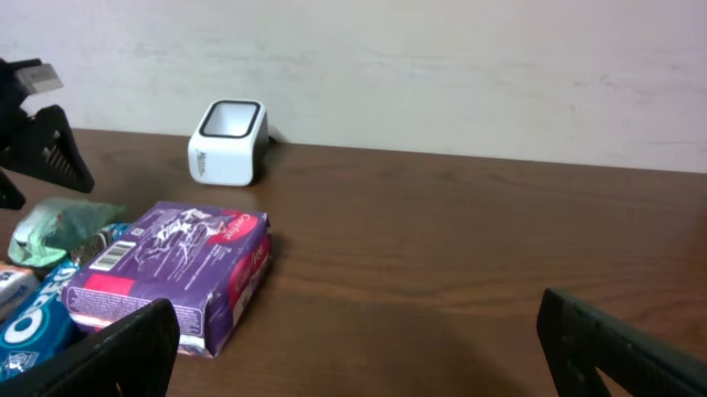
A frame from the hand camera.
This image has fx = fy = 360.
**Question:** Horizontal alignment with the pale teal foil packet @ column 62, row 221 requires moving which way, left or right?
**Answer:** Left.

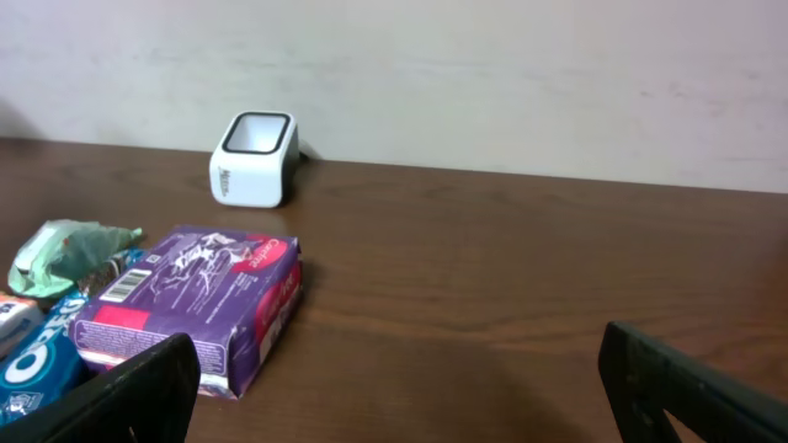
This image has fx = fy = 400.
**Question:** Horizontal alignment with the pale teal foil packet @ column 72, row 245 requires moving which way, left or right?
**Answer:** Left.

